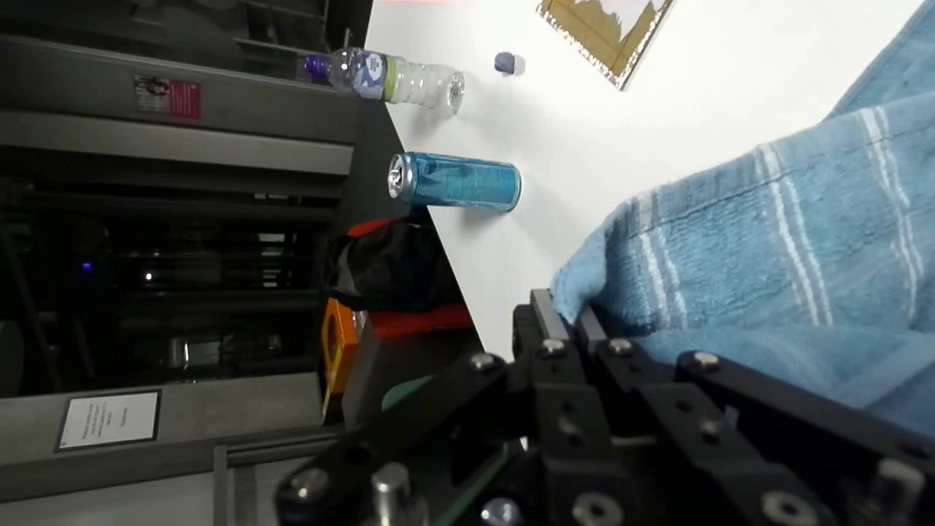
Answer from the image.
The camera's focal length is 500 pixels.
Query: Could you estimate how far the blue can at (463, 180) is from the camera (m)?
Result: 0.621 meters
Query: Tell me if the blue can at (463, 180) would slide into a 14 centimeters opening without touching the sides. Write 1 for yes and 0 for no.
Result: 1
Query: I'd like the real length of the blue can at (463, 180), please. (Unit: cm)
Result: 17.2 centimeters
